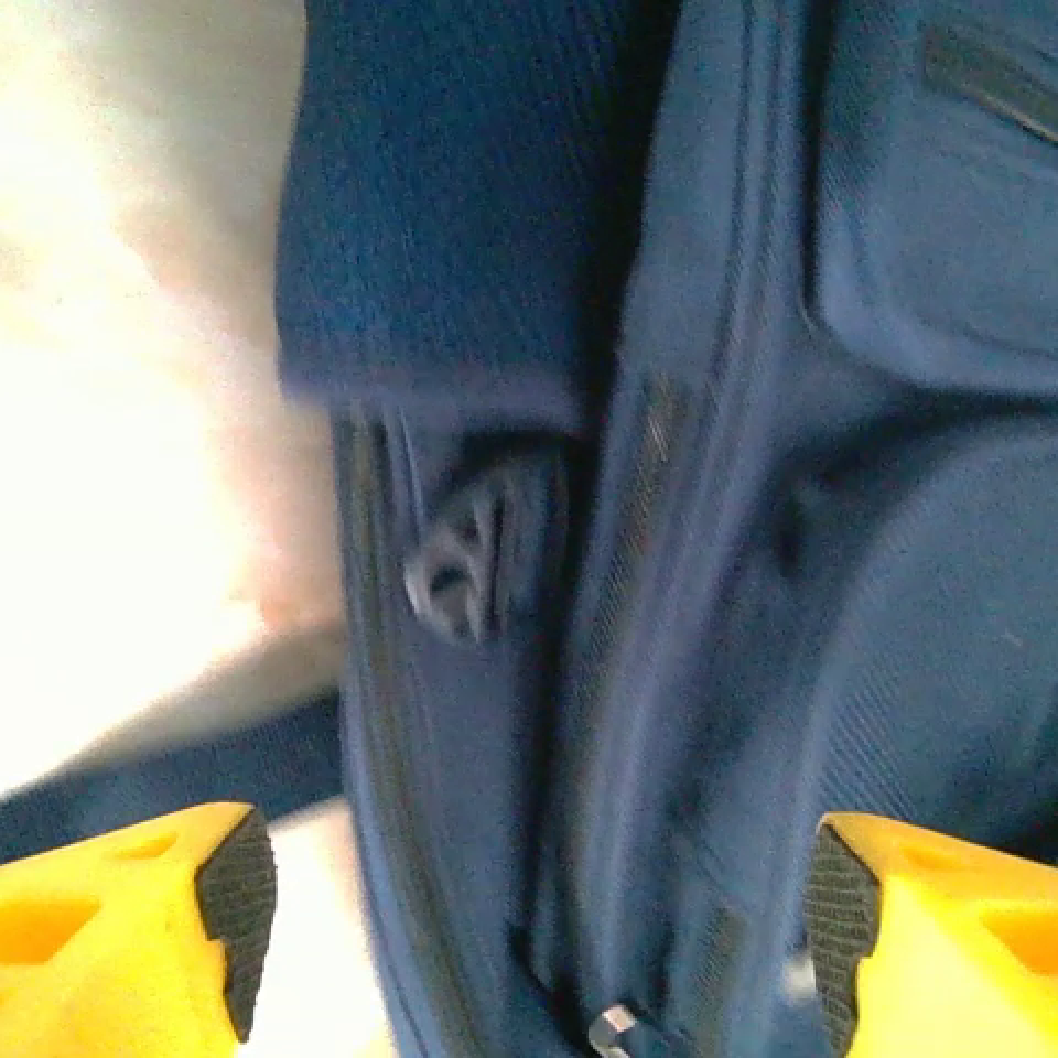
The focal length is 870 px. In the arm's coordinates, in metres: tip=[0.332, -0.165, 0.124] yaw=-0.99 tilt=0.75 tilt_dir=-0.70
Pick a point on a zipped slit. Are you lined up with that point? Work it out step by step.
Zipped slit: pixel (1054, 100)
Where the gripper would land if lowered vertically: (170, 601)
Offset right in the picture ≈ 0.117 m
Offset up in the picture ≈ 0.092 m
Picture right, in the arm's axes = (cos(yaw), sin(yaw)) = (cos(-0.99), sin(-0.99)) = (0.549, -0.836)
Picture up, in the arm's axes = (-sin(yaw), cos(yaw)) = (0.836, 0.549)
Move = offset right × picture right + offset up × picture up = 0.117 × (0.549, -0.836) + 0.092 × (0.836, 0.549) = (0.141, -0.047) m
New position = tip + move = (0.332, -0.165) + (0.141, -0.047) = (0.473, -0.212) m
Distance to move = √(0.141² + (-0.047)²) = 0.149 m
Lined up (within 0.02 m)? 0.149 ≥ 0.02, so no
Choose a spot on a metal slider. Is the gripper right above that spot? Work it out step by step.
Metal slider: pixel (613, 1026)
Where the gripper would land if lowered vertically: (170, 601)
Offset right in the picture ≈ 0.049 m
Offset up in the picture ≈ -0.077 m
Picture right, in the arm's axes = (cos(yaw), sin(yaw)) = (cos(-0.99), sin(-0.99)) = (0.549, -0.836)
Picture up, in the arm's axes = (-sin(yaw), cos(yaw)) = (0.836, 0.549)
Move = offset right × picture right + offset up × picture up = 0.049 × (0.549, -0.836) + (-0.077) × (0.836, 0.549) = (-0.037, -0.083) m
New position = tip + move = (0.332, -0.165) + (-0.037, -0.083) = (0.295, -0.248) m
Distance to move = √((-0.037)² + (-0.083)²) = 0.091 m
Lined up (within 0.02 m)? 0.091 ≥ 0.02, so no
